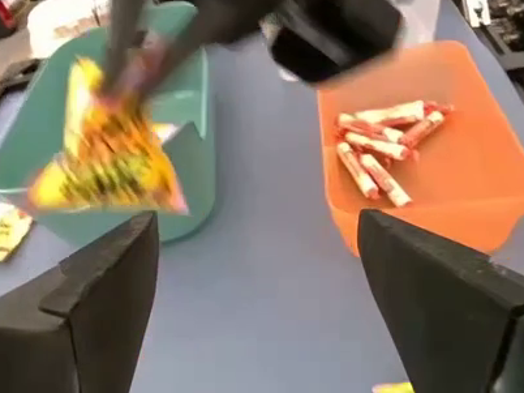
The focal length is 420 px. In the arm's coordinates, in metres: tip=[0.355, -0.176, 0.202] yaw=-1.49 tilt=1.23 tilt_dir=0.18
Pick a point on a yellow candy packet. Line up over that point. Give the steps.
Yellow candy packet: at (108, 152)
Spot straight below the gripper: below the image
Offset right in the image ≈ -0.056 m
Offset up in the image ≈ 0.059 m
Image right, in the arm's axes = (cos(yaw), sin(yaw)) = (cos(-1.49), sin(-1.49)) = (0.081, -0.997)
Image up, in the arm's axes = (-sin(yaw), cos(yaw)) = (0.997, 0.081)
Move = offset right × image right + offset up × image up = -0.056 × (0.081, -0.997) + 0.059 × (0.997, 0.081) = (0.054, 0.061) m
Target = tip + move = (0.355, -0.176) + (0.054, 0.061) = (0.409, -0.115) m
Length of the move = √(0.054² + 0.061²) = 0.081 m
Lined up to begin with (within 0.02 m)? 0.081 ≥ 0.02, so no
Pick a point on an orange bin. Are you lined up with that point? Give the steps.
Orange bin: at (488, 171)
Spot straight below the gripper: below the image
Offset right in the image ≈ 0.159 m
Offset up in the image ≈ 0.175 m
Image right, in the arm's axes = (cos(yaw), sin(yaw)) = (cos(-1.49), sin(-1.49)) = (0.081, -0.997)
Image up, in the arm's axes = (-sin(yaw), cos(yaw)) = (0.997, 0.081)
Move = offset right × image right + offset up × image up = 0.159 × (0.081, -0.997) + 0.175 × (0.997, 0.081) = (0.187, -0.144) m
Target = tip + move = (0.355, -0.176) + (0.187, -0.144) = (0.542, -0.320) m
Length of the move = √(0.187² + (-0.144)²) = 0.236 m
Lined up (within 0.02 m)? 0.236 ≥ 0.02, so no
